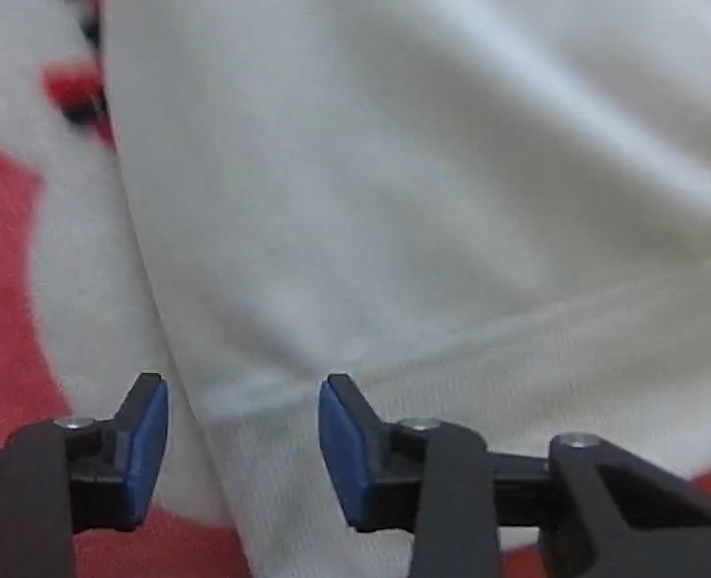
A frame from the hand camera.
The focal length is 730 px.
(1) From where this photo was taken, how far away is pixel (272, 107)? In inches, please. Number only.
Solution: 6.4
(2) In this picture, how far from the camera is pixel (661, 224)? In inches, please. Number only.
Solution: 6.9
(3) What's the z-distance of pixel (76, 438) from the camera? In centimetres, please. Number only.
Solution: 9.7
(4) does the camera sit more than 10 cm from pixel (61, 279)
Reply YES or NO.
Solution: YES.
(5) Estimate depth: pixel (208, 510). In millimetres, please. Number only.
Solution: 196
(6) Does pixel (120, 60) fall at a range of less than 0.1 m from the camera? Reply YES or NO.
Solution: NO.
